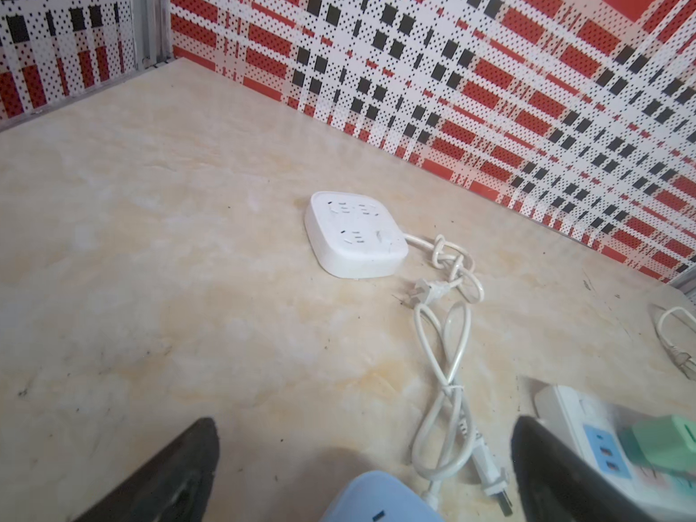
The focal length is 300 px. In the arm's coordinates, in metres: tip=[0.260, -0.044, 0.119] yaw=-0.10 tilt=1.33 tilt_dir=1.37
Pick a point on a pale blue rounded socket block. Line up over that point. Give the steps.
Pale blue rounded socket block: pixel (385, 504)
Going straight down, the gripper lands at: (284, 515)
Gap right in the picture ≈ 0.047 m
Gap up in the picture ≈ 0.003 m
Picture right, in the arm's axes = (cos(yaw), sin(yaw)) = (cos(-0.10), sin(-0.10)) = (0.995, -0.100)
Picture up, in the arm's axes = (-sin(yaw), cos(yaw)) = (0.100, 0.995)
Move = gap right * picture right + gap up * picture up = 0.047 * (0.995, -0.100) + 0.003 * (0.100, 0.995) = (0.047, -0.002) m
Target = tip + move = (0.260, -0.044) + (0.047, -0.002) = (0.307, -0.046) m
Distance to move = sqrt(0.047^2 + (-0.002)^2) = 0.047 m
Lined up before moving (within 0.02 m)? 0.047 >= 0.02, so no
